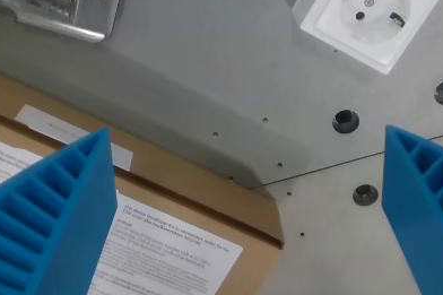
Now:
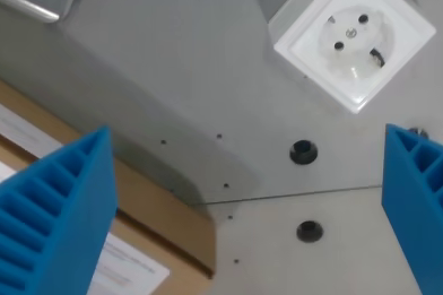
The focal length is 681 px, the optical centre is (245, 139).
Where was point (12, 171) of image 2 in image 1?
hidden
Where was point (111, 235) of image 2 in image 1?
[183, 223]
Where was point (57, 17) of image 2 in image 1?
[102, 36]
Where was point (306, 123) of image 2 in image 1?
[343, 93]
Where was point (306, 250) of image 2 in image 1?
[364, 213]
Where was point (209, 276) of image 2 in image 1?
[280, 247]
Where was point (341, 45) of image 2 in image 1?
[362, 15]
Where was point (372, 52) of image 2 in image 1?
[391, 16]
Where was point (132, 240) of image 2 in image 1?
[202, 224]
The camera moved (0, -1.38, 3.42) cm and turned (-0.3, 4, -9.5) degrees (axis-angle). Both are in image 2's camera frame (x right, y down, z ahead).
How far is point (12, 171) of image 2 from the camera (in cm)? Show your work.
Same point in image 1: hidden, so can't triangulate
Estimated depth: about 37.6 cm
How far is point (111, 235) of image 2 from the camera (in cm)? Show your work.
Same point in image 1: (183, 223)
Lens distortion: small
With the camera's turn undone = (183, 223) rotated by (0.3, -4, 9.5) degrees = (122, 205)
Disparity in y = 205 - 235 = -30 px
Pixels from centre = 205 - 139 = 66 px
Depth = (focal length * move down - pixels from centre * move ahead) / disparity = (681 * (-1.38) - 66 * 3.42) / (-30) = (-939.78 - 225.72) / (-30) = -1165.5 / (-30) = 38.9 cm
